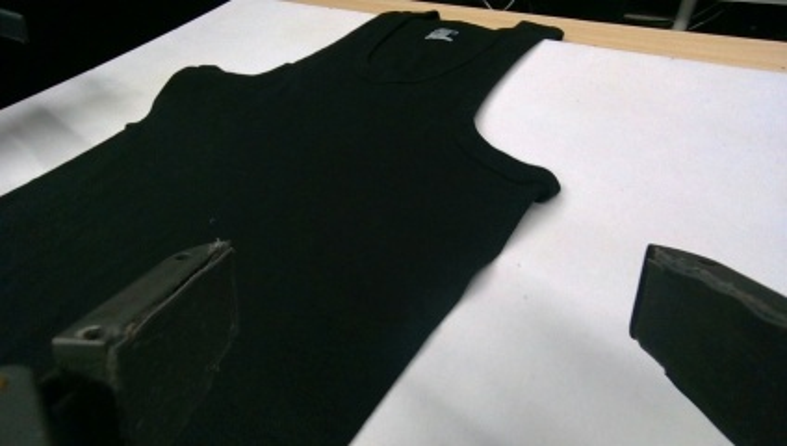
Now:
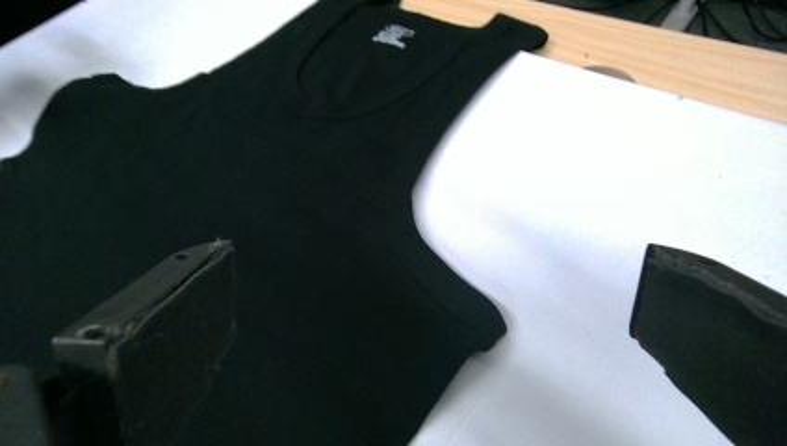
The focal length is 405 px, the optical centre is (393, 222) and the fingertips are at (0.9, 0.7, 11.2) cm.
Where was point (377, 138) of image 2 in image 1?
[440, 91]
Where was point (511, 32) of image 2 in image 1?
[534, 31]
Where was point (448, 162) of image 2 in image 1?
[499, 102]
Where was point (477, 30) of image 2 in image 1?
[508, 30]
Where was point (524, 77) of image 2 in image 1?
[550, 53]
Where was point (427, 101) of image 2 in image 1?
[476, 69]
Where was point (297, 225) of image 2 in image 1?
[382, 145]
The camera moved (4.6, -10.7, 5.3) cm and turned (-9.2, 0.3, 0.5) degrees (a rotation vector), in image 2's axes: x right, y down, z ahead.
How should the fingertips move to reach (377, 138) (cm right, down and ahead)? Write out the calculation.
Same point in image 1: (440, 91)
Lens distortion: small
With the camera's turn undone = (440, 91) rotated by (9.2, -0.3, -0.5) degrees = (439, 14)
Parallax in y = 14 - 138 = -124 px
Pixels from centre = 14 - 222 = -208 px
Depth = (focal length × move down - pixels from centre × move ahead) / parallax = (405 × (-10.7) - (-208) × 5.3) / (-124) = (-4333.5 - (-1102.4)) / (-124) = -3231.1 / (-124) = 26.1 cm
Right of the camera = (x - centre x) × depth / focal length = (377 - 393) × 26.1 / 405 = -1.0 cm
Down from the camera = (y - centre y) × depth / focal length = (138 - 222) × 26.1 / 405 = -5.4 cm
From the fingertips = (right, down, depth) - fingertips = (-1.0, -5.4, 26.1) - (0.9, 0.7, 11.2) = (-1.9, -6.1, 14.9) cm
Would the fingertips close on that exact spot? no
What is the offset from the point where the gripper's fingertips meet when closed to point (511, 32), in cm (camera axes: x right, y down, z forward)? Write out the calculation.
Same point in image 1: (534, 31)
Lens distortion: small
With the camera's turn undone = (534, 31) rotated by (9.2, -0.3, -0.5) degrees = (543, -57)
Parallax in y = -57 - 32 = -89 px
Pixels from centre = -57 - 222 = -279 px
Depth = (focal length × move down - pixels from centre × move ahead) / parallax = (405 × (-10.7) - (-279) × 5.3) / (-89) = (-4333.5 - (-1478.7)) / (-89) = -2854.8 / (-89) = 32.1 cm
Right of the camera ≈ 9.4 cm
Down from the camera ≈ -15.2 cm
From the fingertips = (right, down, depth) - fingertips = (9.4, -15.2, 32.1) - (0.9, 0.7, 11.2) = (8.5, -15.9, 20.9) cm
Would the fingertips close on that exact spot? no
